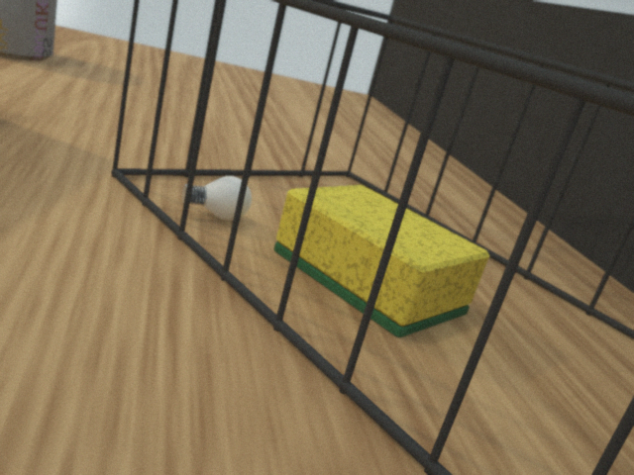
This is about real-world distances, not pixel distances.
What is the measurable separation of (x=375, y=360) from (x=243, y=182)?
100 mm

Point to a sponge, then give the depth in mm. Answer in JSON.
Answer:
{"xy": [354, 248], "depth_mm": 302}

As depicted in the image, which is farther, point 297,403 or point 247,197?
point 247,197

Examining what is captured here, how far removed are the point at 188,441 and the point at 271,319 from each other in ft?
0.270

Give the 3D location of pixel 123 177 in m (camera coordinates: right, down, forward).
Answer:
(-0.120, -0.037, 0.379)

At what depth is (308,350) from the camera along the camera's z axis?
0.252 metres

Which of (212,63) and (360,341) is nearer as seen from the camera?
(360,341)

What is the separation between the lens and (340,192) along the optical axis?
34.9 centimetres

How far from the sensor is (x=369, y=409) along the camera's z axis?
0.227 m

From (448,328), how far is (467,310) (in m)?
0.022

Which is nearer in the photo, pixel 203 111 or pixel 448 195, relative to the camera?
pixel 203 111

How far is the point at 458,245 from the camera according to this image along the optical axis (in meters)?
0.315

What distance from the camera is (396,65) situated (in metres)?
0.928

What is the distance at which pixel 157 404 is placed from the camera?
0.207 m

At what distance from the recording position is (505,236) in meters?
0.483

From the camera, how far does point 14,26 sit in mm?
603

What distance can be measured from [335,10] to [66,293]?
157mm

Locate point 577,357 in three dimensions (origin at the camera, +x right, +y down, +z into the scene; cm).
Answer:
(13.5, 6.2, 31.8)
